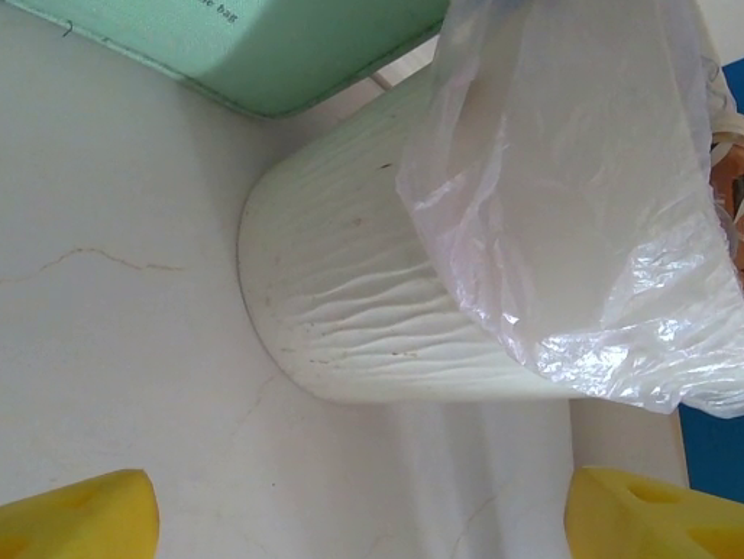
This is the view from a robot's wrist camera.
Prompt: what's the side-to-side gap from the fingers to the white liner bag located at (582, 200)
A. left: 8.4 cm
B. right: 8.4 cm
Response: B.

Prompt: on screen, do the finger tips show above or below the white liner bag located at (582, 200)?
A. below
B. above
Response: A.

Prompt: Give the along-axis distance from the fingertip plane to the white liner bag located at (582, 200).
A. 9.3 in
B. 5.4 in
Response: B.

